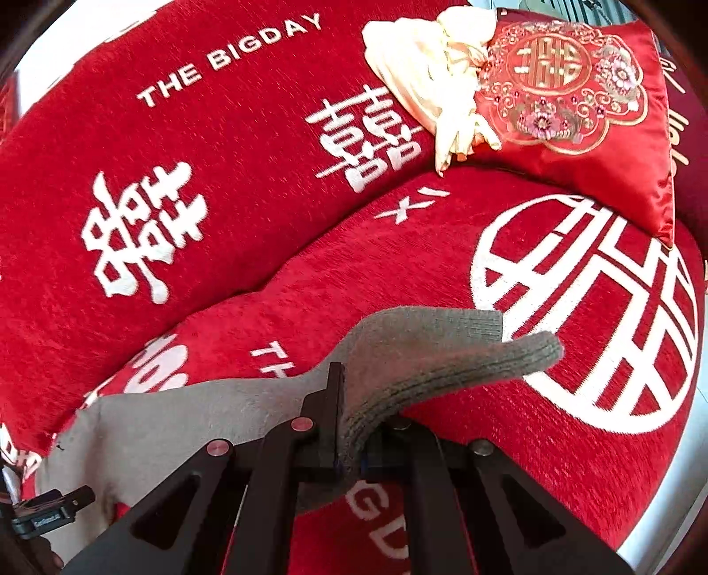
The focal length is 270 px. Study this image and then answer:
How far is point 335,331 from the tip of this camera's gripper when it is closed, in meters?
0.124

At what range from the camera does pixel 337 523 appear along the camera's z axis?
0.139 m

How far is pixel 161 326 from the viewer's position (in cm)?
33.1

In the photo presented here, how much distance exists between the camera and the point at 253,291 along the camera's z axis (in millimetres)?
369

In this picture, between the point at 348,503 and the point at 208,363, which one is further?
the point at 208,363

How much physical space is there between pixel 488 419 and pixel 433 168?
15.41 inches

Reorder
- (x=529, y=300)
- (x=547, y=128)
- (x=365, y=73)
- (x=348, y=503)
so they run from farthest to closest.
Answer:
(x=365, y=73), (x=547, y=128), (x=529, y=300), (x=348, y=503)

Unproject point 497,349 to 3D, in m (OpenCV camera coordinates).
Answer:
(0.042, 0.013, 0.067)

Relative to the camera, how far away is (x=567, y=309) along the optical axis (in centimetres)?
15.8

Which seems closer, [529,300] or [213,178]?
[529,300]

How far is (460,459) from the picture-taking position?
0.065m

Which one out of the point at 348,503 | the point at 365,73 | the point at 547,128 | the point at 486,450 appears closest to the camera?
the point at 486,450

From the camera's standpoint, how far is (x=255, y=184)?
312mm

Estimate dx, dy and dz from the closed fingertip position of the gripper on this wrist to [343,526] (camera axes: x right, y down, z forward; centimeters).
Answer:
(-0.3, 11.4, 0.8)

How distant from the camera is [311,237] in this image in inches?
14.64

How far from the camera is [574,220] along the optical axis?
0.690 ft

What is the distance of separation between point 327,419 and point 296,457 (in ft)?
0.052

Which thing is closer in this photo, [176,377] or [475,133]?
[176,377]

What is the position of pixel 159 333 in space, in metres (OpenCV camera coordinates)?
(-0.285, 0.047, 0.341)

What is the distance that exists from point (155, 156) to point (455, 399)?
1.405ft

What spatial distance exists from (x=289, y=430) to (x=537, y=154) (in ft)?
1.318

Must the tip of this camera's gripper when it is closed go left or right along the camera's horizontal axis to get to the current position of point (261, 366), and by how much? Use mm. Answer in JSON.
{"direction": "left", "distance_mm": 86}

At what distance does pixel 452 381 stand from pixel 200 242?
13.17 inches

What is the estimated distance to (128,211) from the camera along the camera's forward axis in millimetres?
257

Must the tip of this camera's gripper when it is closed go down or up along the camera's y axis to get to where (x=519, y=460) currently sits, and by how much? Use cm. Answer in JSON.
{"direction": "down", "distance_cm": 5.7}

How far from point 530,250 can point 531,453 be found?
0.583 ft

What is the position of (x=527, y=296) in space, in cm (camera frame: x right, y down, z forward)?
(14.2, -0.4, 18.1)
